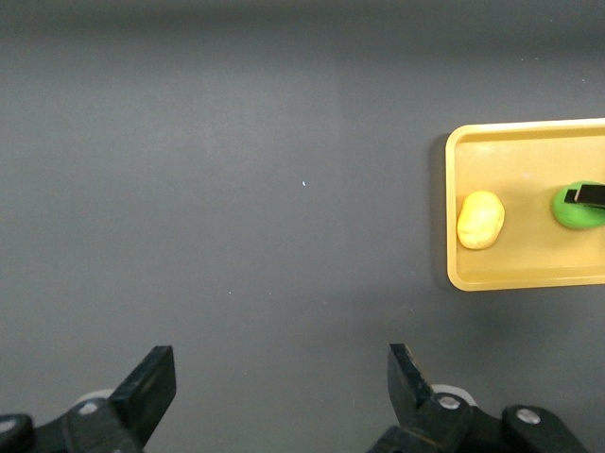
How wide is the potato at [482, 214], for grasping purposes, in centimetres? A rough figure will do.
Roughly 6 centimetres.
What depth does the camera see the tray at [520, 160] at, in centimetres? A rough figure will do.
It's 59 centimetres away.
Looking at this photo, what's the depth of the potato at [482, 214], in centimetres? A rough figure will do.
Roughly 54 centimetres from the viewpoint.
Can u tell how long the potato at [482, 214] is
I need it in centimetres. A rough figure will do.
I'd say 9 centimetres.
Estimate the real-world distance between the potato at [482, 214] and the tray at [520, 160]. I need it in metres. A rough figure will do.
I get 0.13 metres.
